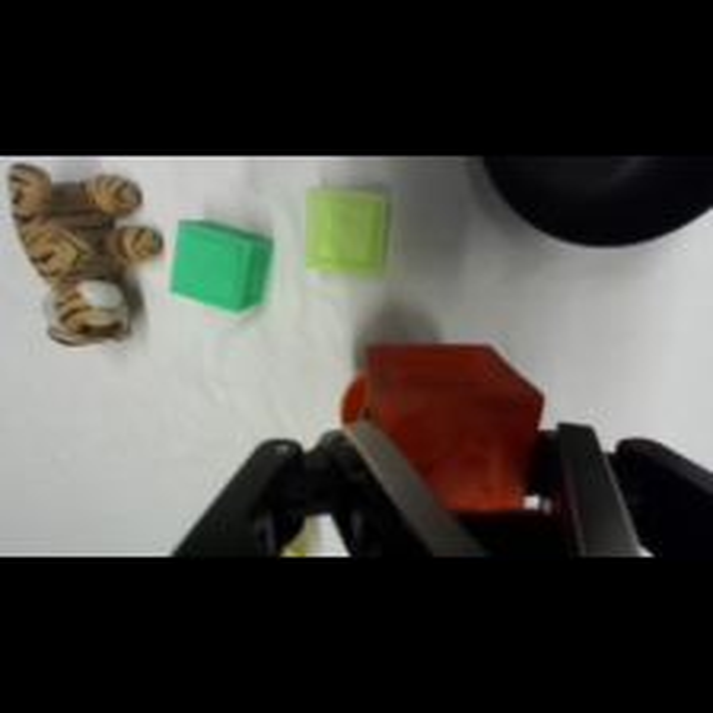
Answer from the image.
The paler yellow-green cube near (x=348, y=230) has a depth from the camera of 27.0 centimetres.
The straight-line distance between the black bowl near (x=606, y=195) and the striped tiger toy near (x=81, y=246) is 37.8 centimetres.
The camera depth at the red cube near (x=453, y=418) is 11.9 centimetres.
The range from the camera to the black bowl is 28.4 centimetres.
The real-world width of the paler yellow-green cube near (x=348, y=230) is close to 5.6 centimetres.
Looking through the camera, the green cube near (x=221, y=265) is about 28.2 centimetres away.
